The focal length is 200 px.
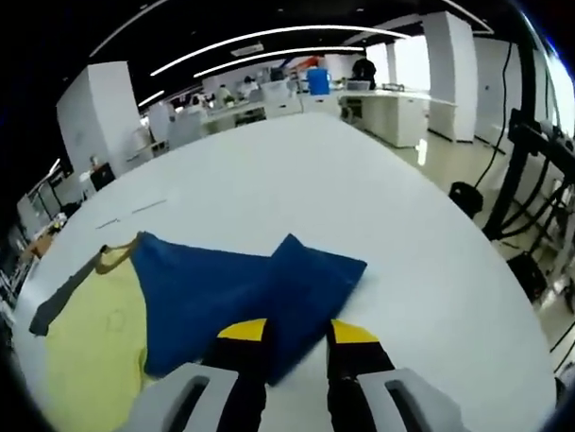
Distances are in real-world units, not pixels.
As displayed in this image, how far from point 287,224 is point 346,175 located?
0.133m

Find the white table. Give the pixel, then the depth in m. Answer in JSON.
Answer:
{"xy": [293, 184], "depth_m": 0.297}

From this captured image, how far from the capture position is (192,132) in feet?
5.063

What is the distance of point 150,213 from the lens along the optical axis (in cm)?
33.8

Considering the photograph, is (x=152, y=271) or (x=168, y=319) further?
(x=152, y=271)

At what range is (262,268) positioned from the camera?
0.173 metres

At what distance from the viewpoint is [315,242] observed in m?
0.195

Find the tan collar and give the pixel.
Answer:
(115, 259)

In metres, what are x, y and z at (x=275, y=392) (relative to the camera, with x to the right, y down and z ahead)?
(-0.009, 0.112, 0.091)

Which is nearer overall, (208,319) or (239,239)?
(208,319)

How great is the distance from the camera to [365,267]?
14.6 cm

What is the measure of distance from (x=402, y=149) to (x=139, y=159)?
3.668 m

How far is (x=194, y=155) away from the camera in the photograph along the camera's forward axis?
0.626 metres

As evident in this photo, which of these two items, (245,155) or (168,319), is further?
(245,155)

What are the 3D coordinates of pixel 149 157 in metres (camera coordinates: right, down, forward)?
(-2.084, -0.920, 2.425)

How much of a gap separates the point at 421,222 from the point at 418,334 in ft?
0.415

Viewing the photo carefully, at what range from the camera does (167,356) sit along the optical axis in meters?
0.108

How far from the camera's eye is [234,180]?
0.358 meters

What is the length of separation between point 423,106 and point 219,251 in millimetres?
3038

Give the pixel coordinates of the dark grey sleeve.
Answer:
[61, 296]
